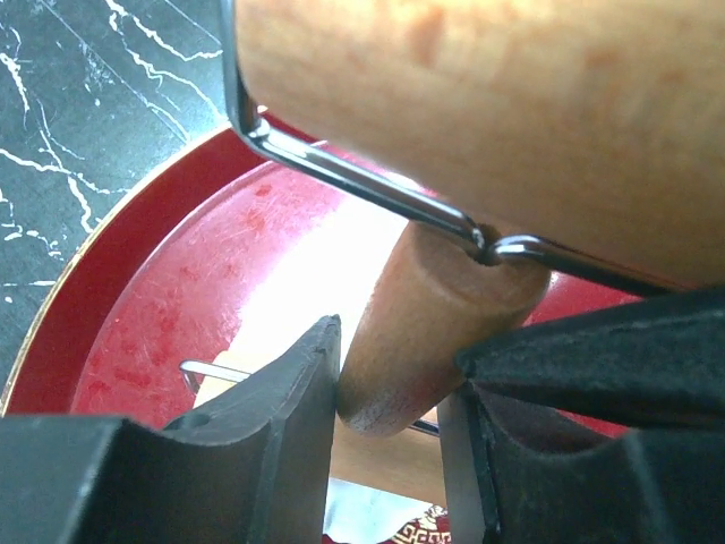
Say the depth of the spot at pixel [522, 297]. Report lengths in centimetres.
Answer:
6.5 centimetres.
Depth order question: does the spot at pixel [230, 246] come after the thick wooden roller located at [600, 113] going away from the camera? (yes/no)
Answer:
Yes.
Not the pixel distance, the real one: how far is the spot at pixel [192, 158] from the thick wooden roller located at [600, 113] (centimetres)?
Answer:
Approximately 17.2 centimetres.
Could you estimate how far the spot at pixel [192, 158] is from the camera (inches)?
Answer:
The depth is 7.3 inches.
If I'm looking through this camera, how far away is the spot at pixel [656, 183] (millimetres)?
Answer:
Maybe 38 millimetres.
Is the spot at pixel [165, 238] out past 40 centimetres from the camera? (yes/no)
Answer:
No.
